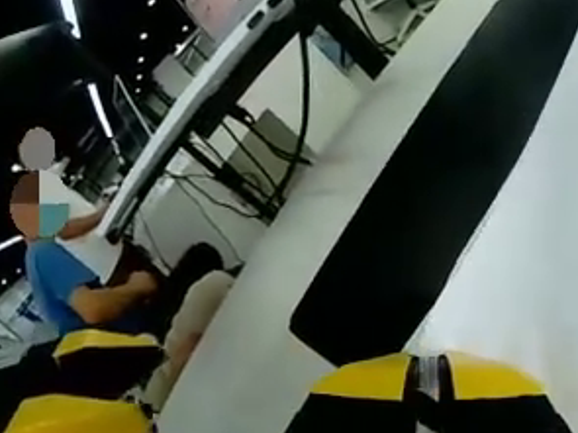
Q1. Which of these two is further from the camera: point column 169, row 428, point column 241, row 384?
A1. point column 169, row 428

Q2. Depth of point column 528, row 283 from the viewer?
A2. 0.117 m

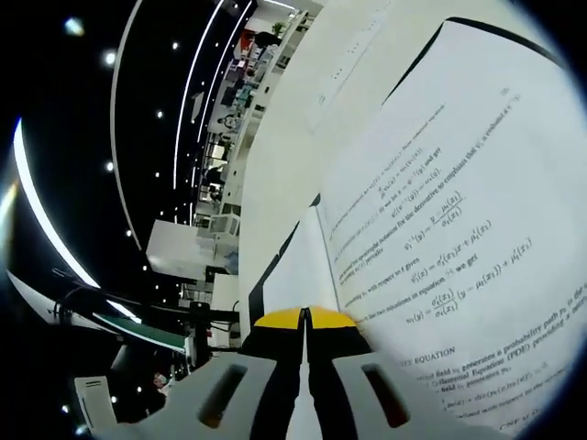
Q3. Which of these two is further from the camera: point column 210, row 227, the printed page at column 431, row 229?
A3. point column 210, row 227

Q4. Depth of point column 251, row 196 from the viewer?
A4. 0.566 m

